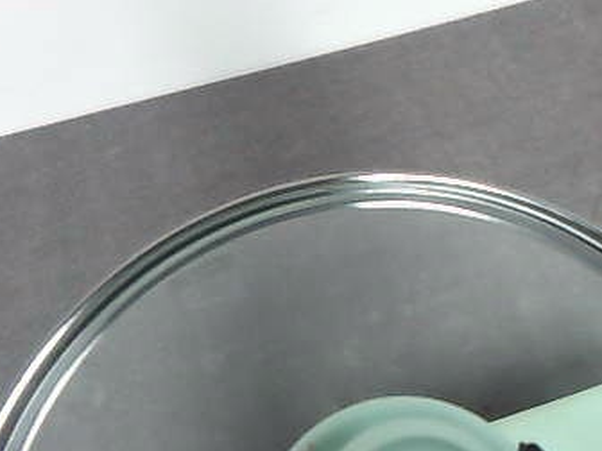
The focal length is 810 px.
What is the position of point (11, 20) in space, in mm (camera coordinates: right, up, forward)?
(-165, 118, 512)

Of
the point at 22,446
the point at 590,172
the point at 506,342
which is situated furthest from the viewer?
the point at 590,172

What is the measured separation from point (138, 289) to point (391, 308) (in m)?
0.322

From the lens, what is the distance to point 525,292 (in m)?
0.458

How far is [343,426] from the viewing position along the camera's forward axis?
4.59 inches

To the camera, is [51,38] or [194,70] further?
[194,70]

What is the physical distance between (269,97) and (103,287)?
1.409 feet

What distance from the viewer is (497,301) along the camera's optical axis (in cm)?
46.3

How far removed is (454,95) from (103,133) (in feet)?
0.786

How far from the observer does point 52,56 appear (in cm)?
54.2

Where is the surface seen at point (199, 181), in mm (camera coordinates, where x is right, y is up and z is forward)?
(-65, 28, 551)

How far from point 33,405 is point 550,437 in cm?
26.9

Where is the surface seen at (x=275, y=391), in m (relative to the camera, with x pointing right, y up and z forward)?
(-0.015, -0.097, 0.478)

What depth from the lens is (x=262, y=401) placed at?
1.563 ft

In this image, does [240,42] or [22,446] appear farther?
[240,42]

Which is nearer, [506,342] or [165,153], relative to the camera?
[506,342]

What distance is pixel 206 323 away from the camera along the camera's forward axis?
0.470 metres

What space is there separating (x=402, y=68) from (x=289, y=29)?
3.26 inches

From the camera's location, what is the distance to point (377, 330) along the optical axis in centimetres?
47.7

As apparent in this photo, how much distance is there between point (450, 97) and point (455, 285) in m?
0.159

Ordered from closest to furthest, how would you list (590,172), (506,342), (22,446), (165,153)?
(22,446) → (506,342) → (590,172) → (165,153)

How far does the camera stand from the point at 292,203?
17.4 cm

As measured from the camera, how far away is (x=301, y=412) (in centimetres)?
47.3
